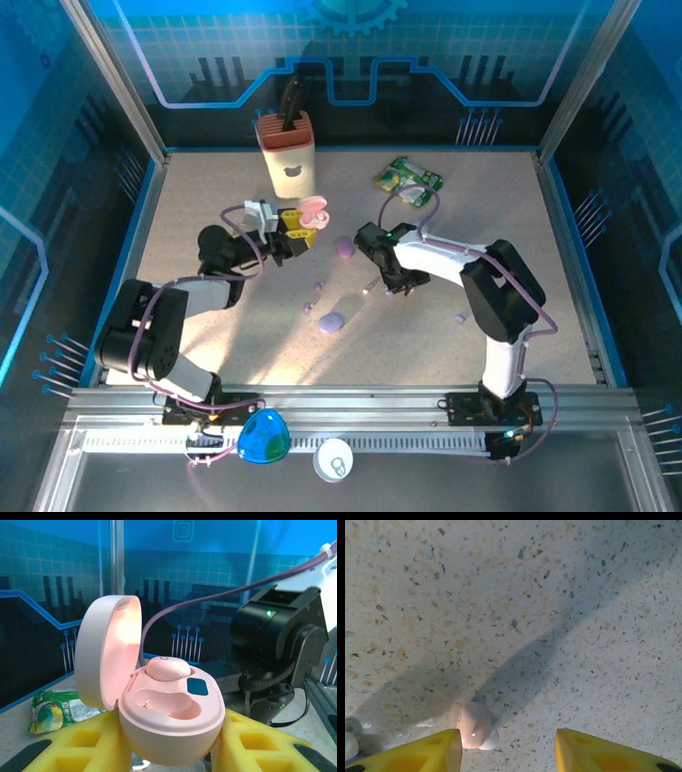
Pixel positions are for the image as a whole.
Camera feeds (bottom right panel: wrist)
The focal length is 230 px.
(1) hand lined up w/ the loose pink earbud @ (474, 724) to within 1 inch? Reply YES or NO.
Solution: YES.
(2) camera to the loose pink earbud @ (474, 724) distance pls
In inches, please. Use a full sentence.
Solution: The loose pink earbud @ (474, 724) appears at a camera distance of 4.1 inches.
